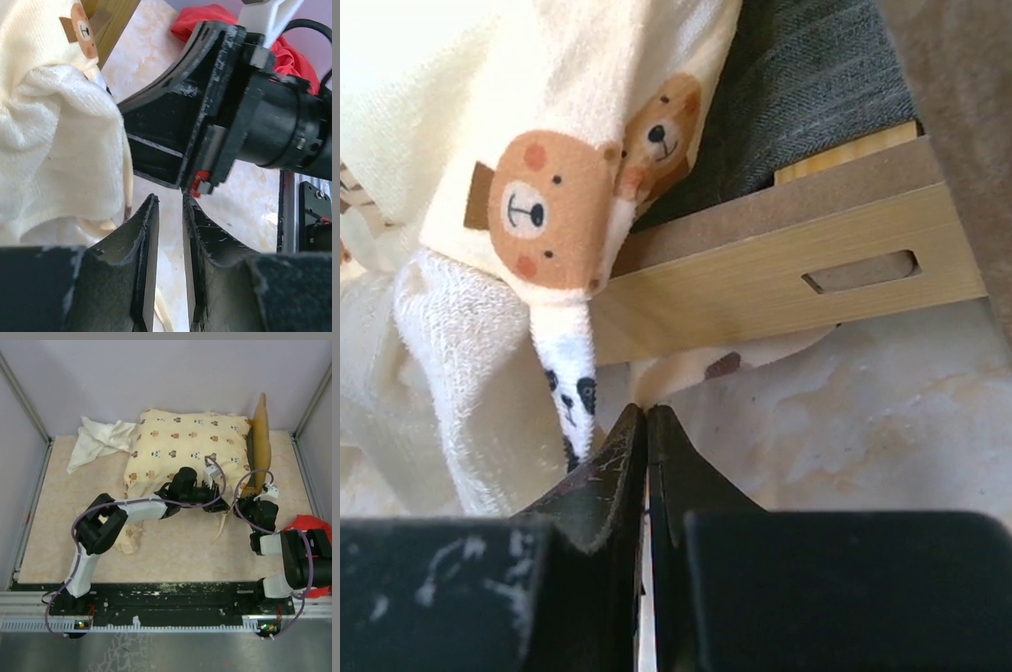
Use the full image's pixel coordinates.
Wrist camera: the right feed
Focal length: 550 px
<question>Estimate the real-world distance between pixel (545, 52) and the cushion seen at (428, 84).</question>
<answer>Approx. 0.027 m.</answer>
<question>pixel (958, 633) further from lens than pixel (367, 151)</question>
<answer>No.</answer>
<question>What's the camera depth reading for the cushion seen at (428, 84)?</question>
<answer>Approx. 0.096 m.</answer>
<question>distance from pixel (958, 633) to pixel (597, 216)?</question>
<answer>Approx. 0.075 m.</answer>
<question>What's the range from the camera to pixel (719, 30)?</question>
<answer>Approx. 0.097 m.</answer>
